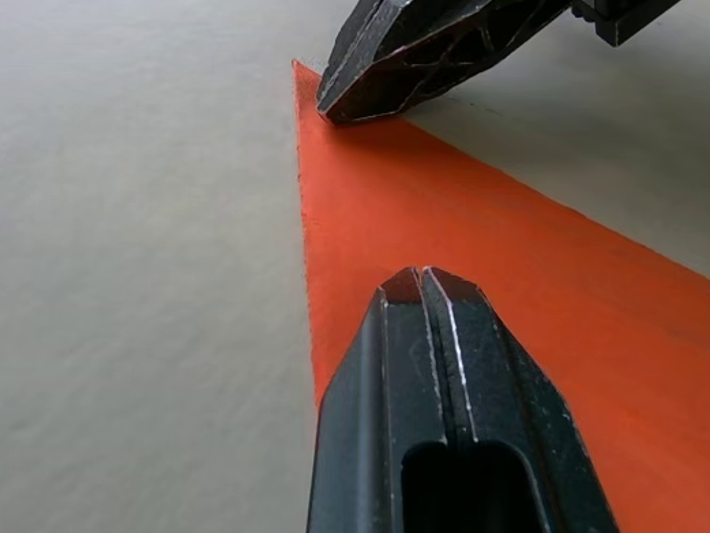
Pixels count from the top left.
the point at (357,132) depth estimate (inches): 5.1
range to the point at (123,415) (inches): 3.6
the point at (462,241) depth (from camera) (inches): 4.4
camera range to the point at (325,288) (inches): 4.1
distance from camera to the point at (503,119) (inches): 5.2
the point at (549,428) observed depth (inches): 2.4
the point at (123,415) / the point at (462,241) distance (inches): 2.8
